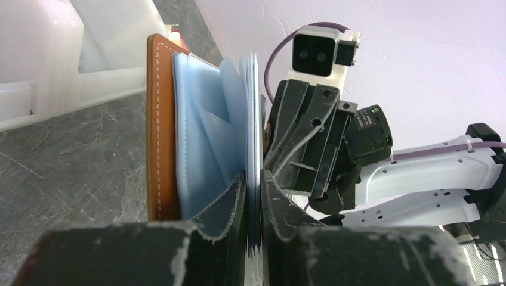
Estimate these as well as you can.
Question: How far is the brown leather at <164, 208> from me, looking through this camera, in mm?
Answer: 116

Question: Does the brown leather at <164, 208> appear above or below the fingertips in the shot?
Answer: below

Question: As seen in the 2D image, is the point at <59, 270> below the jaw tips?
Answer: yes

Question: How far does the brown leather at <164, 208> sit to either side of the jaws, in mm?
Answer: left: 40

